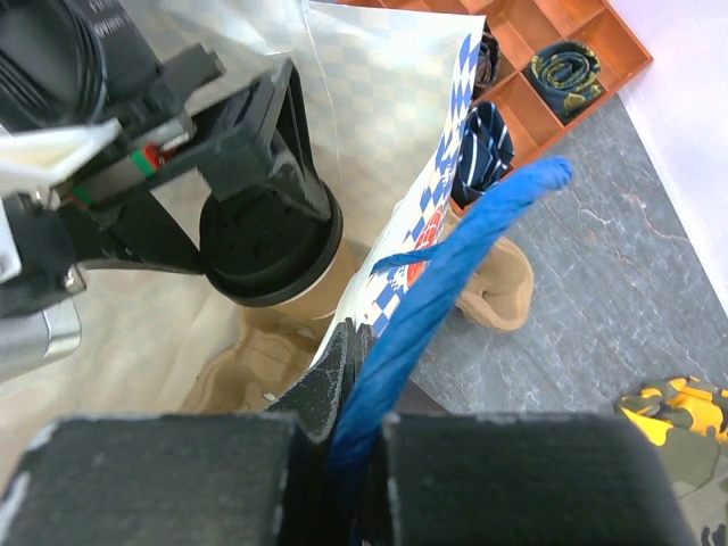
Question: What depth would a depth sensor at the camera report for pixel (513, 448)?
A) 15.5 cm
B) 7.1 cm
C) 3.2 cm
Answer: C)

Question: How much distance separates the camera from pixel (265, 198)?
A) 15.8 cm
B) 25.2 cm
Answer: B)

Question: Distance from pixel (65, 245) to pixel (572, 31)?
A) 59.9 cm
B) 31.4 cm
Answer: A)

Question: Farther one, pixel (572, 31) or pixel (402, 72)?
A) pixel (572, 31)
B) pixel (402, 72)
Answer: A)

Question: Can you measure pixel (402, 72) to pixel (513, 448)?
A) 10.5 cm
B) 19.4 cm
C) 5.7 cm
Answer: B)

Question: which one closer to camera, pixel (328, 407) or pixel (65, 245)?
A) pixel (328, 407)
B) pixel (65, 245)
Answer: A)

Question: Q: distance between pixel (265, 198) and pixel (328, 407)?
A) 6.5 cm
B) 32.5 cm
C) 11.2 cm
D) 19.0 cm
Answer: D)

